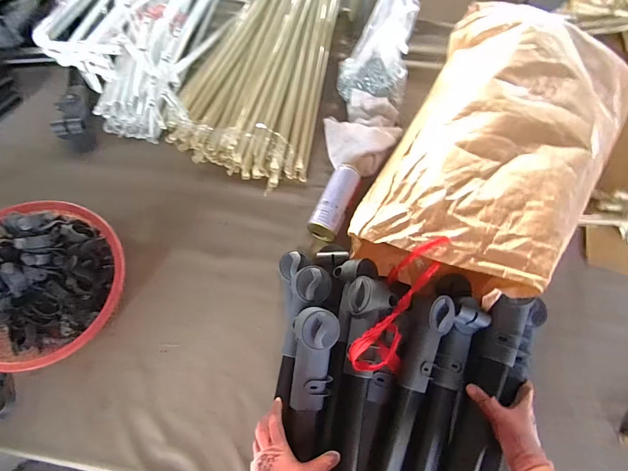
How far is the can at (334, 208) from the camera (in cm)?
72.2
